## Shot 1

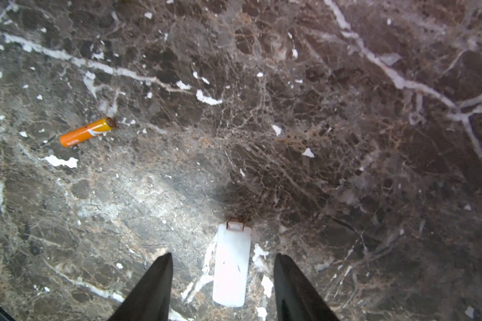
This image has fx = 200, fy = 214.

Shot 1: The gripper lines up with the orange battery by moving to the left.
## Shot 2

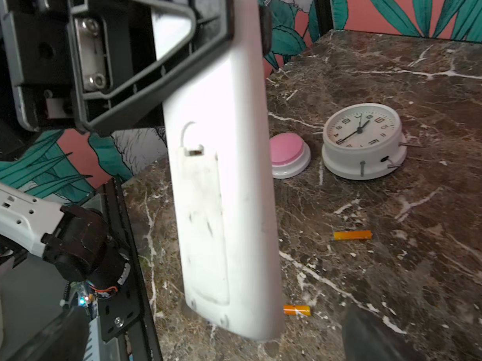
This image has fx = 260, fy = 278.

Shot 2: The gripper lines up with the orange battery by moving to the right.
